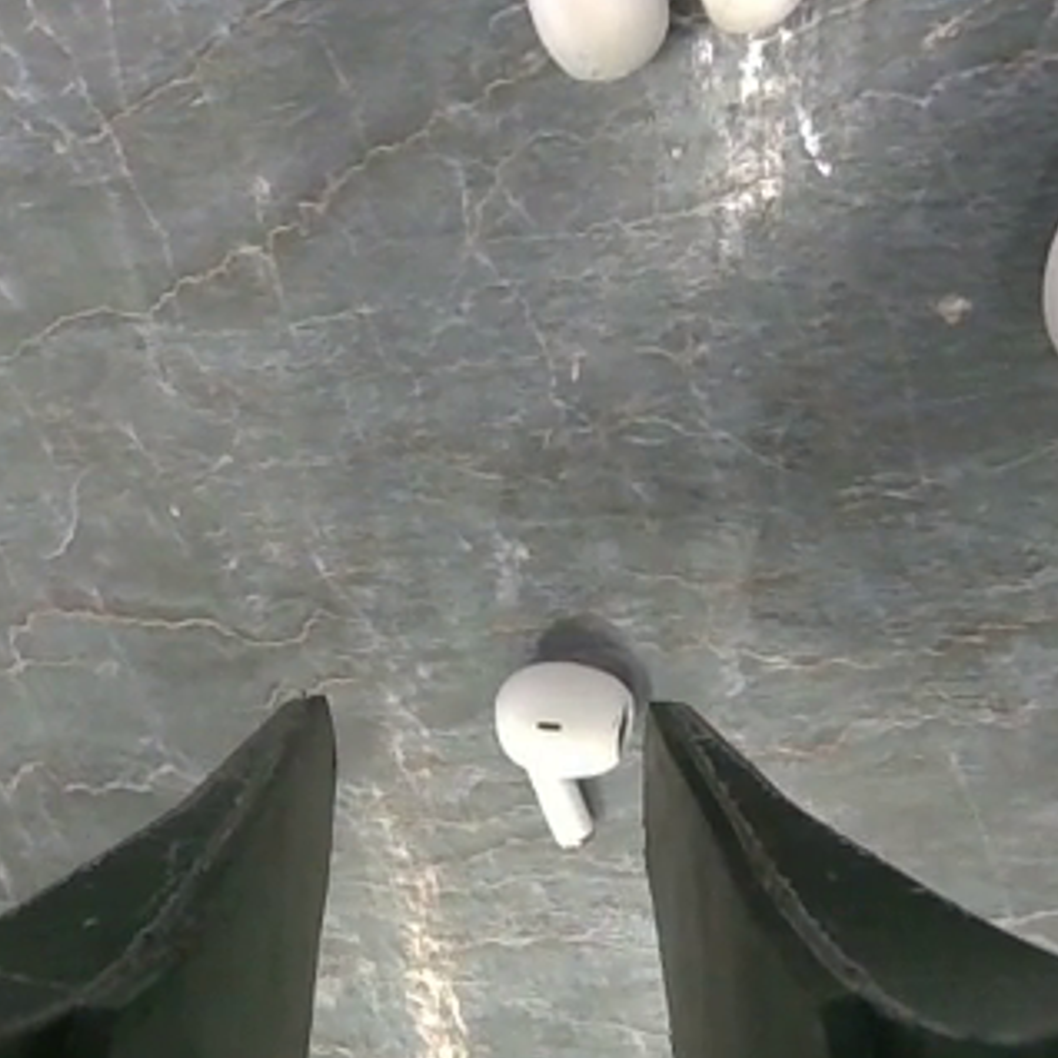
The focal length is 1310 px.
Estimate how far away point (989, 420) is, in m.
0.14
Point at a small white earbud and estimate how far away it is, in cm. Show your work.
Position in the image: (560, 710)
Opposite edges: (497, 730), (611, 768)
Apparent size = √((611 − 497)² + (768 − 730)²) = 120 px
True size ≈ 1.6 cm
Depth = focal length × true size ÷ apparent size = 1310 × 1.6 ÷ 120 = 17.5 cm
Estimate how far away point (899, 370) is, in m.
0.14
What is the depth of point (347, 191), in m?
0.16
